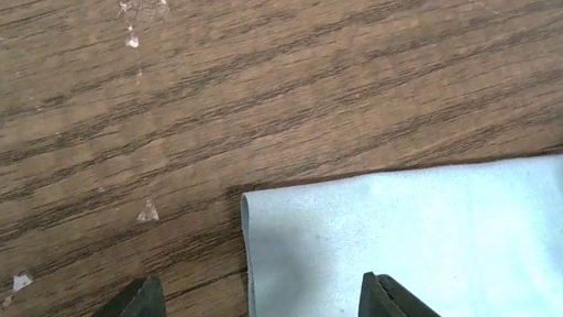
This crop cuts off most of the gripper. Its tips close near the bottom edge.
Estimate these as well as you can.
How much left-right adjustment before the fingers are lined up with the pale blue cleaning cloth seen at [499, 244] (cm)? right by 7.1 centimetres
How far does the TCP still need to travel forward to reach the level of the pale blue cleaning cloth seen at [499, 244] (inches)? 1.3 inches
